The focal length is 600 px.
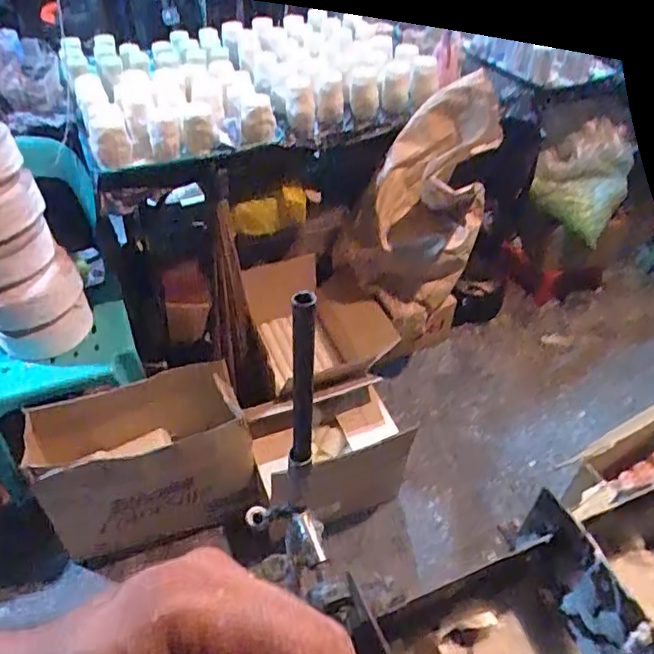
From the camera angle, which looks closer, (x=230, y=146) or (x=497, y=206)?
(x=230, y=146)

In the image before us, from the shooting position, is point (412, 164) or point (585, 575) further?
point (412, 164)

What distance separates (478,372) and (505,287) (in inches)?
10.49

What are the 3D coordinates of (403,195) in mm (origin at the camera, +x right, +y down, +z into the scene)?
(181, -311, 1409)

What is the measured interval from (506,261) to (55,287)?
4.026 ft

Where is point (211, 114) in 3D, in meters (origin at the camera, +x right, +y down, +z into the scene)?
(-0.231, -0.426, 1.191)

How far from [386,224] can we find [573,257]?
0.644 metres

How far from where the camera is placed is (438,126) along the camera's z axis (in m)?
1.285

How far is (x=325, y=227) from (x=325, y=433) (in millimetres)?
543

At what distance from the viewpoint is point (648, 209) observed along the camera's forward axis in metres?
1.656

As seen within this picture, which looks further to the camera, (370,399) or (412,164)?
(370,399)

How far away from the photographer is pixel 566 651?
0.865 feet

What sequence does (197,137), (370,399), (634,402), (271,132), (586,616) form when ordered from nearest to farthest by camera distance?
1. (586,616)
2. (197,137)
3. (271,132)
4. (370,399)
5. (634,402)

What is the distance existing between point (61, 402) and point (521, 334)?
50.54 inches

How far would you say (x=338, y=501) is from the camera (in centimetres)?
126.5

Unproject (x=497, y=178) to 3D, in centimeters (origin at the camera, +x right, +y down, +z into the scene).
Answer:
(46.5, -40.5, 162.5)

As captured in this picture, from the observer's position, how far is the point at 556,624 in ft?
0.885

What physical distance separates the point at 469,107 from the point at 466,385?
2.785ft

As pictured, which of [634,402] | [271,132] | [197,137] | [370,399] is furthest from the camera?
[634,402]

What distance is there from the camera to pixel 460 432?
5.856 ft

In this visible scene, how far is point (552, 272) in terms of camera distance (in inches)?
69.62

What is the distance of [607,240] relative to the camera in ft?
5.597

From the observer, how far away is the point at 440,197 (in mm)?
1349
